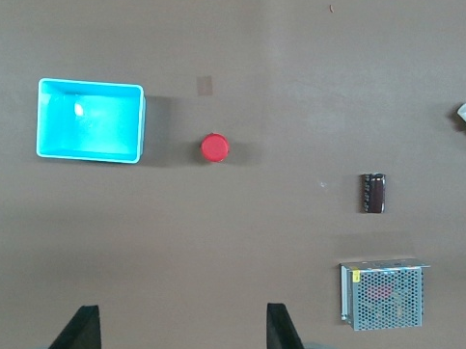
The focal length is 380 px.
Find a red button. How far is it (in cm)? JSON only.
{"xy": [214, 146], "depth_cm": 51.8}
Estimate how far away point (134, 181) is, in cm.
59.7
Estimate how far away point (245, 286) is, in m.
0.615
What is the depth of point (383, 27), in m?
0.583
